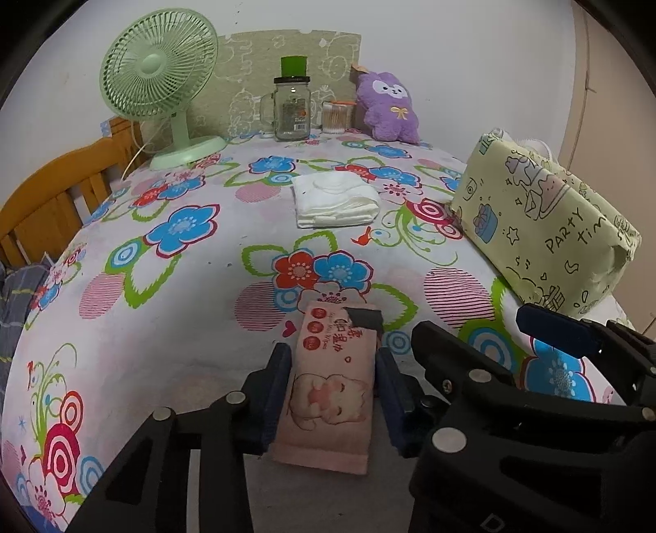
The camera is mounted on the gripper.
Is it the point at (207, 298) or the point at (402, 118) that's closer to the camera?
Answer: The point at (207, 298).
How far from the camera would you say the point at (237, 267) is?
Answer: 175 millimetres.
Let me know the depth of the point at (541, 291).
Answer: 135 millimetres.
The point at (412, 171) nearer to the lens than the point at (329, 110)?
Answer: Yes.
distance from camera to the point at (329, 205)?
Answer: 202 millimetres.
